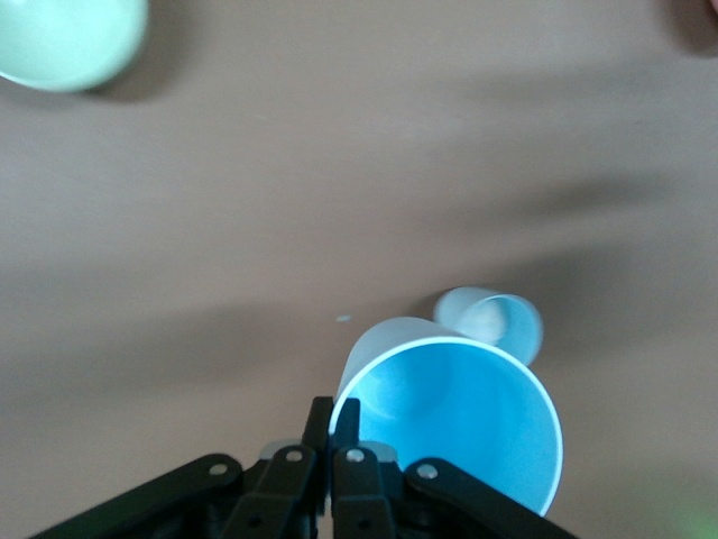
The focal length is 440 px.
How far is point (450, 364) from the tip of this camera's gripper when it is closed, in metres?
0.074

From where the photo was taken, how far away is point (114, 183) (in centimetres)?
37.6

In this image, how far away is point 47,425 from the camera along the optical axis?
1.337 feet

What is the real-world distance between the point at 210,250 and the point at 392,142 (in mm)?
195

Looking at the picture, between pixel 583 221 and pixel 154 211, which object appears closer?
pixel 154 211

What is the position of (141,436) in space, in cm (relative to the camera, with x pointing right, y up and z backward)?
(-21.6, -15.9, -42.3)

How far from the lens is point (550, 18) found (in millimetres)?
403

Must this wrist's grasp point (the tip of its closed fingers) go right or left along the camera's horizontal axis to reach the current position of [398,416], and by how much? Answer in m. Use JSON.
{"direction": "right", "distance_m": 0.029}

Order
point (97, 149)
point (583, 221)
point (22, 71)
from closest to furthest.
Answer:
point (22, 71), point (97, 149), point (583, 221)

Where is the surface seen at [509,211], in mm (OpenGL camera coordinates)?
(147, 62, -432)

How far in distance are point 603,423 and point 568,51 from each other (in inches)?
15.86

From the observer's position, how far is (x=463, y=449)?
185mm

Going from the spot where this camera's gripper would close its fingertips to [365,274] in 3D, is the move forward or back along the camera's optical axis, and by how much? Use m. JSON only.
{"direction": "forward", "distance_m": 0.259}

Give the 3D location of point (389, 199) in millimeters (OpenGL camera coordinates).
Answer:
(26, 71, -413)

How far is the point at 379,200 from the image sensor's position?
41.2cm

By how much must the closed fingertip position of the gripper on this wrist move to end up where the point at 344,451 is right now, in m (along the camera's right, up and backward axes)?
(0.005, 0.013, 0.044)

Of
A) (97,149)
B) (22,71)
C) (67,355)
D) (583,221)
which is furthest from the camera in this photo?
(583,221)

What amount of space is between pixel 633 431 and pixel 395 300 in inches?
13.16

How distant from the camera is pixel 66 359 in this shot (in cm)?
39.9

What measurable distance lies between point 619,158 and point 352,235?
283 mm

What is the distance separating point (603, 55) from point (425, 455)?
0.419 m

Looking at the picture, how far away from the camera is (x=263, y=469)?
0.119 m

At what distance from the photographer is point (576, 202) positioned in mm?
441

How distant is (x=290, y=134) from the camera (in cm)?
38.9

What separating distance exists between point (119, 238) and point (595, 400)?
52.2cm

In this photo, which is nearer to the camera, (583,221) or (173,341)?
(173,341)
